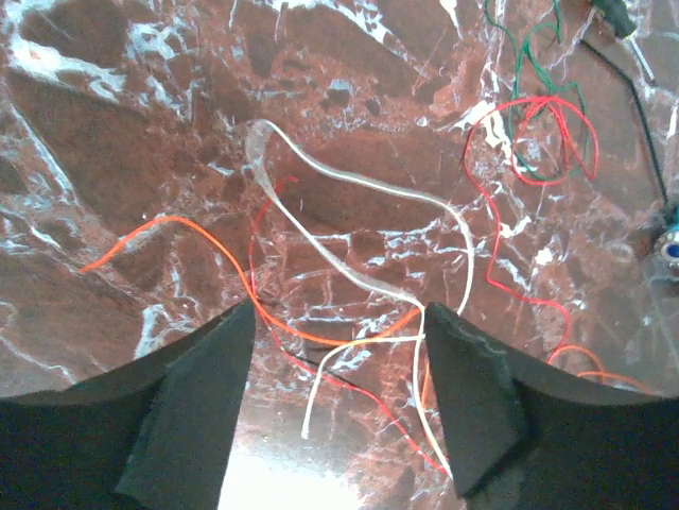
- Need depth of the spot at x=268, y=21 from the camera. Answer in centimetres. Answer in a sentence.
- Looking through the camera, the spot at x=268, y=21 is about 26.0 cm away.
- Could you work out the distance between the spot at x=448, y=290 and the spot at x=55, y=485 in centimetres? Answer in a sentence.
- The vector from the spot at x=448, y=290 to the spot at x=55, y=485 has a length of 29.0 cm.
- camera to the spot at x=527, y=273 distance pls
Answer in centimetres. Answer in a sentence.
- In camera coordinates, the spot at x=527, y=273 has a depth of 35.6 cm.
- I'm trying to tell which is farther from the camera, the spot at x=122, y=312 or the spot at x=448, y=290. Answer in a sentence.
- Comparing the spot at x=122, y=312 with the spot at x=448, y=290, the object at greater depth is the spot at x=448, y=290.
